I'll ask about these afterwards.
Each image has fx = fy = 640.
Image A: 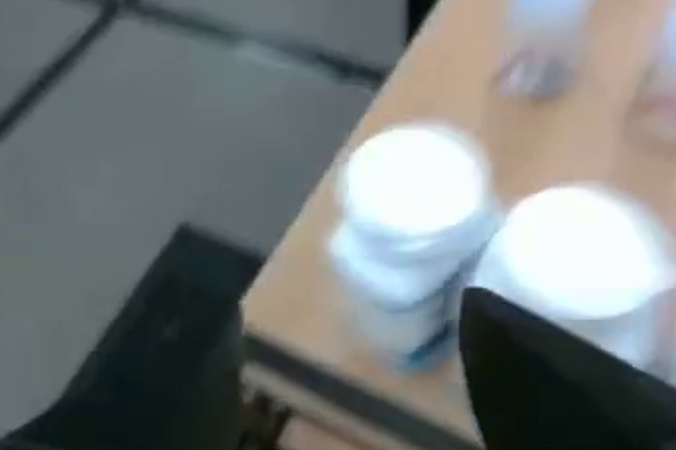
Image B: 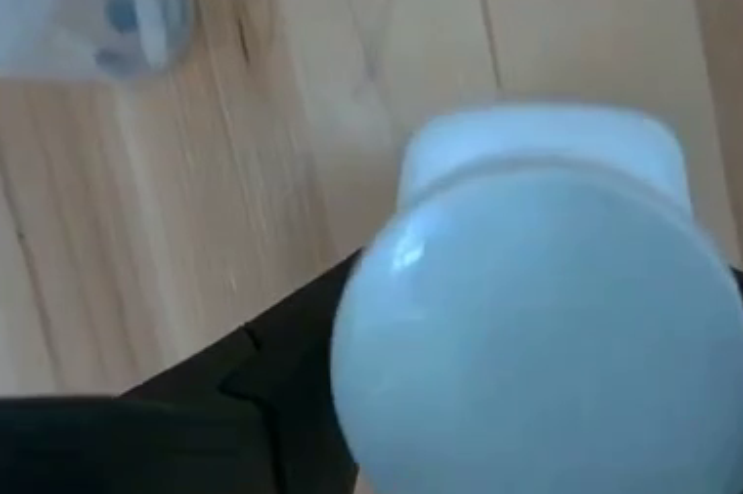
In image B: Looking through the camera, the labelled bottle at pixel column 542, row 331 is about 6 cm away.
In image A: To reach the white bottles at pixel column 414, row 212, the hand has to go right.
